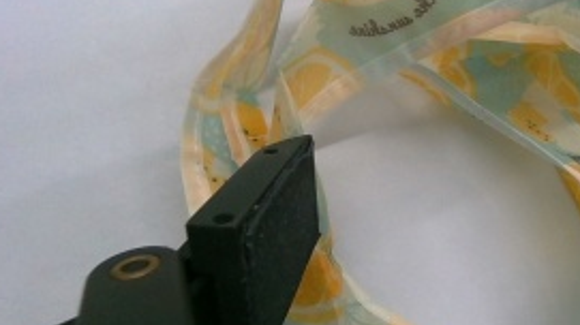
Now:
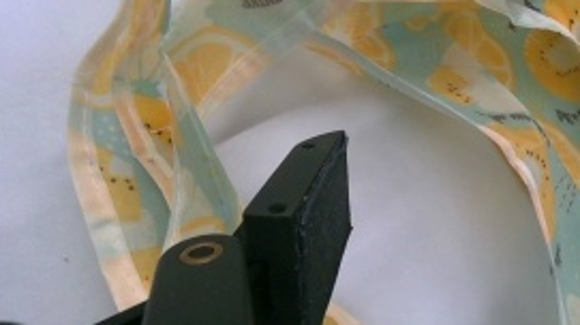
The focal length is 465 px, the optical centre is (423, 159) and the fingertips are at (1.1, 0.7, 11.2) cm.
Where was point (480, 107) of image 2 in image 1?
[559, 147]
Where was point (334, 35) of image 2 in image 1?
[425, 63]
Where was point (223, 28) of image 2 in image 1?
[328, 51]
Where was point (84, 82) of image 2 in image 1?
[201, 88]
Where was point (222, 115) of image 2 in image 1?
[314, 130]
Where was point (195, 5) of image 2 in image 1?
[310, 28]
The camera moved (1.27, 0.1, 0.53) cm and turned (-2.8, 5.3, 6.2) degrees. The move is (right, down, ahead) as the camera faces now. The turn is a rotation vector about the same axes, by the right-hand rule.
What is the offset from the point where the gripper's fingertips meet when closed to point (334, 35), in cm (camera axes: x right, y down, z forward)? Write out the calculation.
Match in image 1: (425, 63)
Lens distortion: small
With the camera's turn undone = (425, 63) rotated by (2.8, -5.3, -6.2) degrees = (370, 41)
Parallax in x = 370 - 334 = 36 px
Pixels from centre = 370 - 423 = -53 px
Depth = (focal length * move right - pixels from centre * move ahead) / parallax = (465 * 1.27 - (-53) * 0.53) / 36 = (590.55 - (-28.09)) / 36 = 618.64 / 36 = 17.2 cm
Right of the camera = (x - centre x) * depth / focal length = (334 - 423) * 17.2 / 465 = -3.3 cm
Down from the camera = (y - centre y) * depth / focal length = (35 - 159) * 17.2 / 465 = -4.6 cm
Offset = (right, down, depth) - fingertips = (-3.3, -4.6, 17.2) - (1.1, 0.7, 11.2) = (-4.4, -5.3, 6.0) cm
Between the fingers? no
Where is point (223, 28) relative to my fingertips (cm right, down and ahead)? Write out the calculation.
Match in image 1: (328, 51)
Lens distortion: small
With the camera's turn undone = (328, 51) rotated by (2.8, -5.3, -6.2) degrees = (268, 37)
Parallax in x = 268 - 223 = 45 px
Pixels from centre = 268 - 423 = -155 px
Depth = (focal length * move right - pixels from centre * move ahead) / parallax = (465 * 1.27 - (-155) * 0.53) / 45 = (590.55 - (-82.15)) / 45 = 672.7 / 45 = 14.9 cm
Right of the camera = (x - centre x) * depth / focal length = (223 - 423) * 14.9 / 465 = -6.4 cm
Down from the camera = (y - centre y) * depth / focal length = (28 - 159) * 14.9 / 465 = -4.2 cm
Offset = (right, down, depth) - fingertips = (-6.4, -4.2, 14.9) - (1.1, 0.7, 11.2) = (-7.5, -4.9, 3.7) cm
Between the fingers? no
